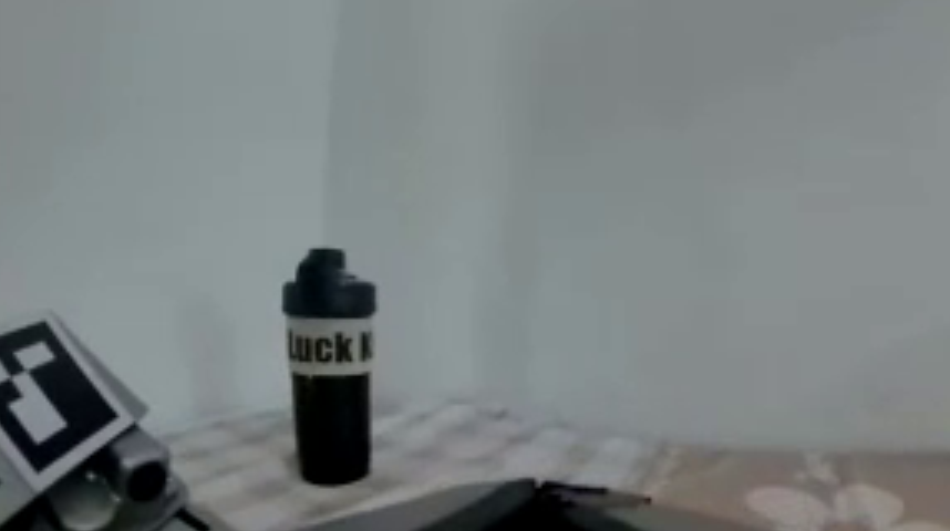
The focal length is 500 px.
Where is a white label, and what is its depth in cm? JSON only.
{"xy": [320, 350], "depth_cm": 41.0}
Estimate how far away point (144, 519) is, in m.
0.152
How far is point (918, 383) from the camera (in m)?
0.442
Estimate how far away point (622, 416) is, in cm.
57.1
